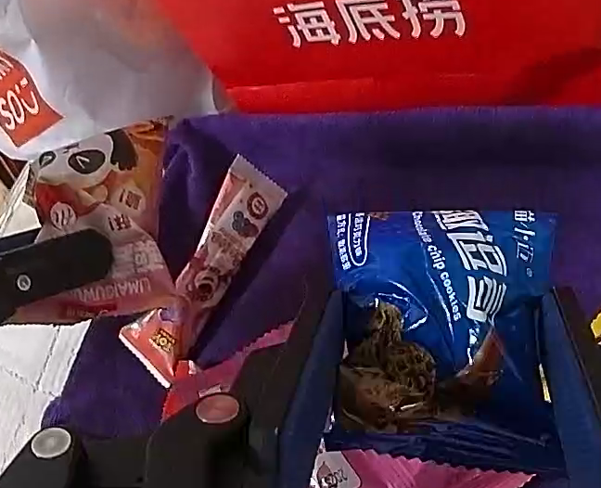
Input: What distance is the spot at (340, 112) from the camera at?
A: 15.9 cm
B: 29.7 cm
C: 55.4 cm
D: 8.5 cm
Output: B
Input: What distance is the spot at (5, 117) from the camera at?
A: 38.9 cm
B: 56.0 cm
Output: A
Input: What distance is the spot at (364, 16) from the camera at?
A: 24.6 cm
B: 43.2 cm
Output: A
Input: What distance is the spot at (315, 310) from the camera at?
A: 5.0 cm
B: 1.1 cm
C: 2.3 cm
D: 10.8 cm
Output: D
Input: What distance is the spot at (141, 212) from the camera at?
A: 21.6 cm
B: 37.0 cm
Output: A
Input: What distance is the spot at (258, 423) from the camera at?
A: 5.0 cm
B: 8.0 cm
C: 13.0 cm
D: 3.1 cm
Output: B
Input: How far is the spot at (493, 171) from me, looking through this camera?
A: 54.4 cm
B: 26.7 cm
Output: B
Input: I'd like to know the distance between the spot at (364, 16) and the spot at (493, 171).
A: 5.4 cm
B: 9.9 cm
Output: B
